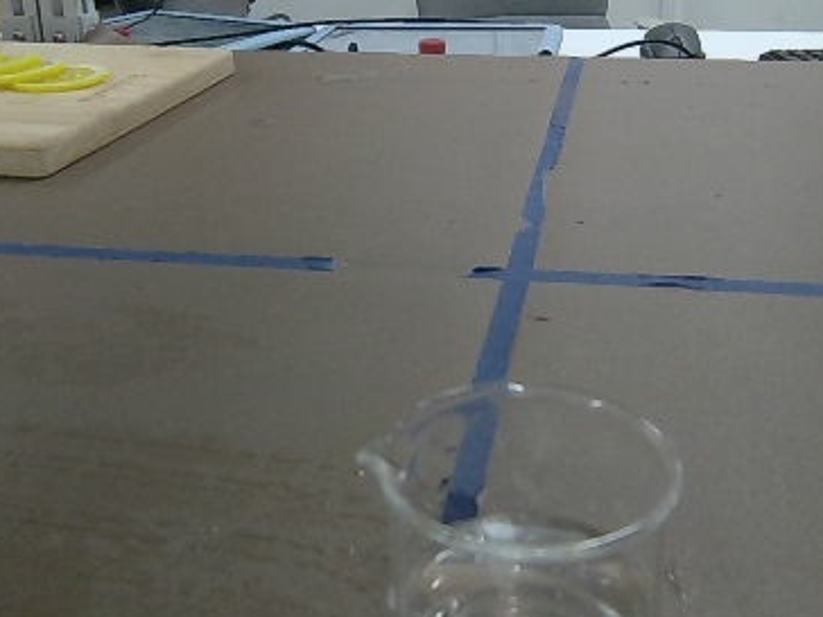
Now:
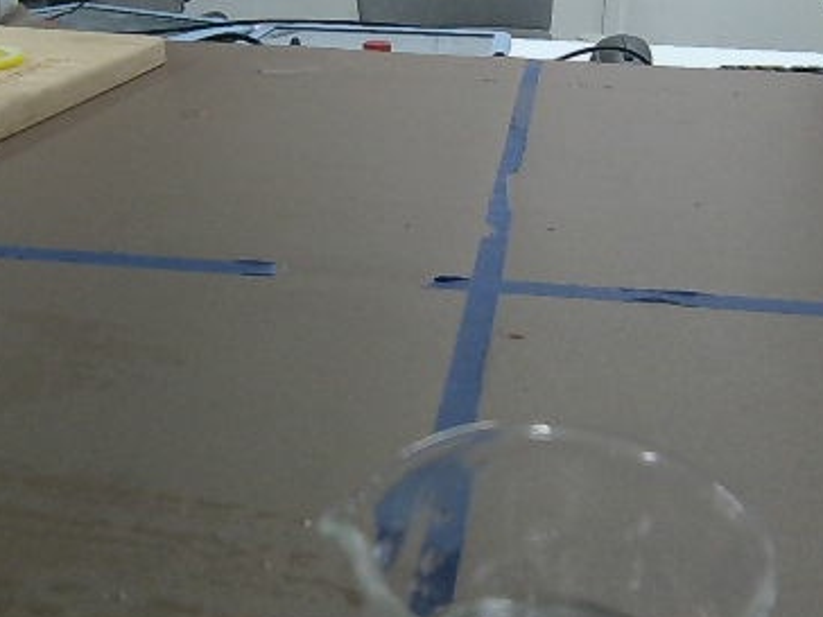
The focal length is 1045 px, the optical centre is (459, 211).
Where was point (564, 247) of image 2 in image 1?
[591, 238]
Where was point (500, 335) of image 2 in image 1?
[528, 318]
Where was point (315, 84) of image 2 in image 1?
[371, 90]
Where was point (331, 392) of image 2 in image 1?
[381, 368]
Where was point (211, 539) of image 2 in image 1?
[283, 486]
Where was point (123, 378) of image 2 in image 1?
[207, 359]
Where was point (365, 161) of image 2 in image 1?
[415, 163]
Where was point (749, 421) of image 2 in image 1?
[740, 388]
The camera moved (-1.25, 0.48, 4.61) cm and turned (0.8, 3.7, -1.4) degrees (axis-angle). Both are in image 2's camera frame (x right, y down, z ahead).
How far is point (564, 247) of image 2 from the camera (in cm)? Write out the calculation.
Same point in image 1: (591, 238)
Lens distortion: small
Corrected for the turn = (591, 238) rotated by (-0.8, -3.7, 1.4) degrees = (522, 255)
Shift in x = 522 - 564 = -42 px
Pixels from centre = 522 - 459 = 63 px
Depth = (focal length * move right - pixels from centre * move ahead) / shift = (1045 * (-1.25) - 63 * 4.61) / (-42) = (-1306.25 - 290.43) / (-42) = -1596.68 / (-42) = 38.0 cm
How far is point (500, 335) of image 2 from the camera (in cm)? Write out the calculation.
Same point in image 1: (528, 318)
Lens distortion: small
Corrected for the turn = (528, 318) rotated by (-0.8, -3.7, 1.4) degrees = (458, 333)
Shift in x = 458 - 500 = -42 px
Pixels from centre = 458 - 459 = -1 px
Depth = (focal length * move right - pixels from centre * move ahead) / shift = (1045 * (-1.25) - (-1) * 4.61) / (-42) = (-1306.25 - (-4.61)) / (-42) = -1301.64 / (-42) = 31.0 cm
